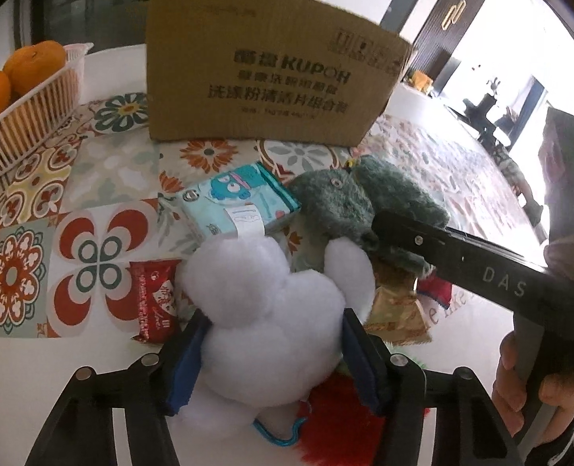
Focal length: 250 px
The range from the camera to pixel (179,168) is 19.1 cm.
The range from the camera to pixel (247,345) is 8.9 cm.
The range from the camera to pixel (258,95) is 18.6 cm.
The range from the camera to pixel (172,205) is 17.0 cm.
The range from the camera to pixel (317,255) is 18.5 cm.
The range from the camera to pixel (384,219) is 13.4 cm.
